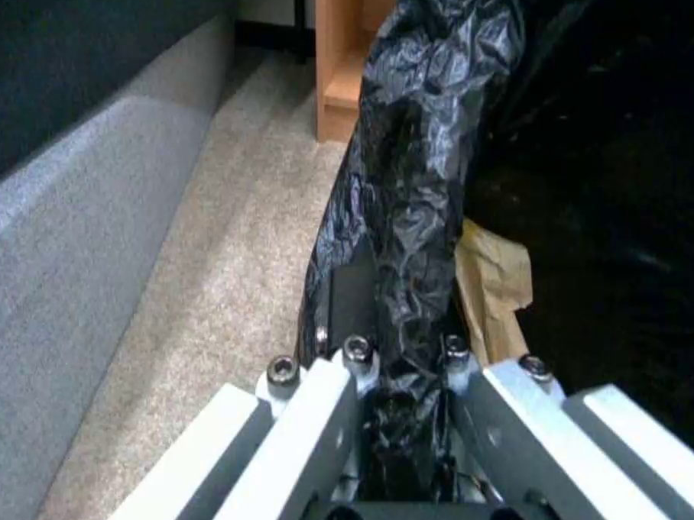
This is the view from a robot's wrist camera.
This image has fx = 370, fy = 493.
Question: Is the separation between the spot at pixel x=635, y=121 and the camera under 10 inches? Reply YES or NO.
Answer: YES.

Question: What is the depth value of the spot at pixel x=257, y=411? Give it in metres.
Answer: 0.08 metres.

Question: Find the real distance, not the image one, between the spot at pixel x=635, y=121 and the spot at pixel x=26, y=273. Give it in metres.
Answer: 0.38 metres.

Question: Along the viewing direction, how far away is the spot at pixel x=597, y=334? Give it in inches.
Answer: 9 inches.

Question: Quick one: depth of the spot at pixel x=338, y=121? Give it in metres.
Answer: 0.66 metres.

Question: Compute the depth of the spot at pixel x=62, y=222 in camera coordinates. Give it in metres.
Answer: 0.29 metres.

